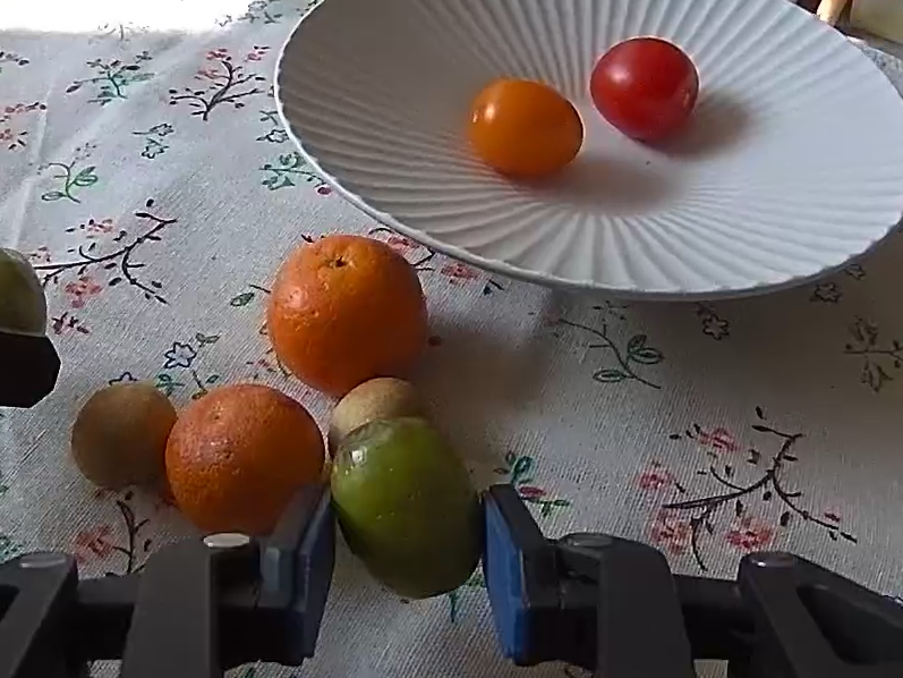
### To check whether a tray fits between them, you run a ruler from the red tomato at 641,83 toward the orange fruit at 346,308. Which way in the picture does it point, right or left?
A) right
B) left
B)

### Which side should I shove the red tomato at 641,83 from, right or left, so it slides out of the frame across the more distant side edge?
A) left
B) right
B)

